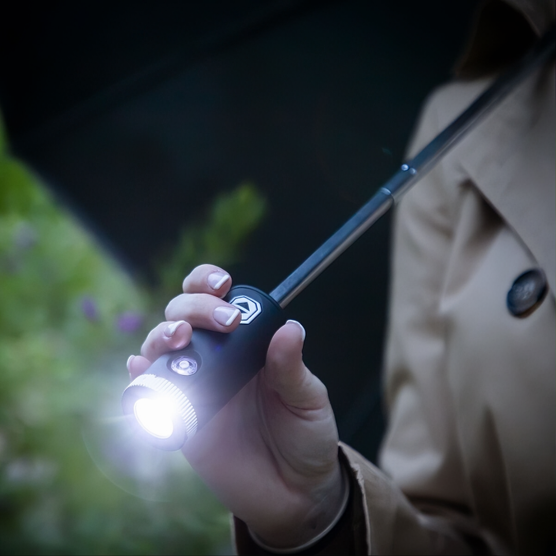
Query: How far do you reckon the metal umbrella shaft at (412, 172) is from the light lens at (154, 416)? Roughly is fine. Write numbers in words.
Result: twenty-five centimetres
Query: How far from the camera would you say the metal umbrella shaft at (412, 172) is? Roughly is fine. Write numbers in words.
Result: sixty-four centimetres
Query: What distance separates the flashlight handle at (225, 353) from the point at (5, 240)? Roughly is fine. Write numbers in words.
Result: thirty-one centimetres
